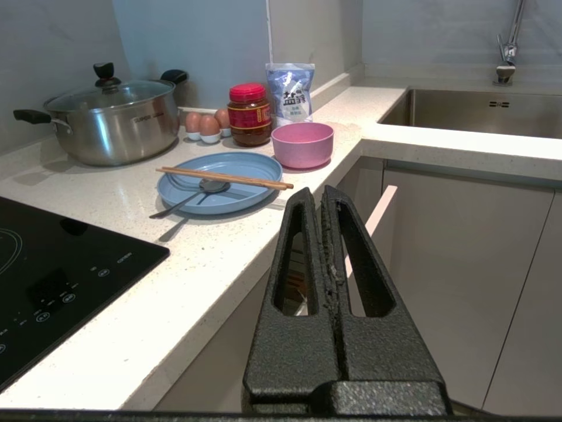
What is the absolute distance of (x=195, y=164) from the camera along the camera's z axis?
0.693 m

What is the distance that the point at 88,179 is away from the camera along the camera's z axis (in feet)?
2.308

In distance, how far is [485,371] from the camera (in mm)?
983

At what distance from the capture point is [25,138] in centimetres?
76.8

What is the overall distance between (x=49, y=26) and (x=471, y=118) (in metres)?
1.117

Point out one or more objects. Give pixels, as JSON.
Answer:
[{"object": "light-blue plate", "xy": [250, 169]}, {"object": "metal spoon", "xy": [189, 198]}, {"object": "pink bowl", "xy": [303, 143]}]

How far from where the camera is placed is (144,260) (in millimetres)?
465

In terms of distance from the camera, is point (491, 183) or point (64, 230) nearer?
point (64, 230)

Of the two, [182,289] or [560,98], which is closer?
[182,289]

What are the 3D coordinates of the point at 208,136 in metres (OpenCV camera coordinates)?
(-0.160, -0.163, 0.827)

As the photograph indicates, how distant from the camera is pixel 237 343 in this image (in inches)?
21.14

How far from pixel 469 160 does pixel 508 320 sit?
423mm

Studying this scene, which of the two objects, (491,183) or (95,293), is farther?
(491,183)

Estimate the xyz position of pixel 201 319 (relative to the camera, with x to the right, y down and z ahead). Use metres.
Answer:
(-0.084, 0.113, 0.389)

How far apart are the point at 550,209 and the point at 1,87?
1084mm

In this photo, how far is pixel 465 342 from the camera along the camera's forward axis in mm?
963

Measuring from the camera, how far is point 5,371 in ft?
1.091

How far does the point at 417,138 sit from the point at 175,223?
0.518m
